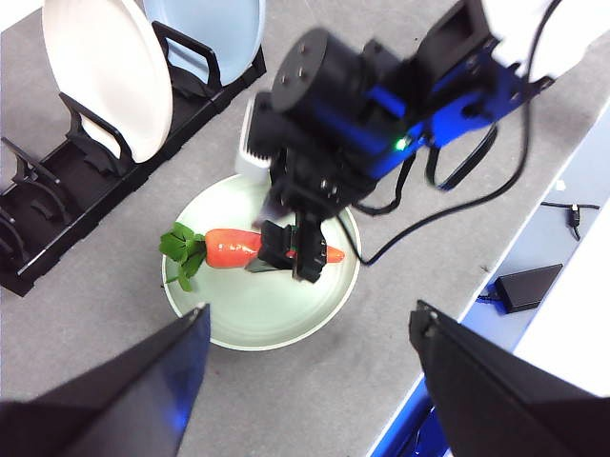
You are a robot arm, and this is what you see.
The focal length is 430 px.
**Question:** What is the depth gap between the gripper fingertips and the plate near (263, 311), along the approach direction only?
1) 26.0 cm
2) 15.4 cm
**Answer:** 1)

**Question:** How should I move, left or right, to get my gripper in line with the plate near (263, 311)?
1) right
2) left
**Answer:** 2)

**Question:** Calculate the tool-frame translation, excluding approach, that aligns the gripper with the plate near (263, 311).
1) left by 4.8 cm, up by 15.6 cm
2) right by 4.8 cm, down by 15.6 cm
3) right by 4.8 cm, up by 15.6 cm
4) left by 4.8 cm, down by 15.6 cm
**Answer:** 4)

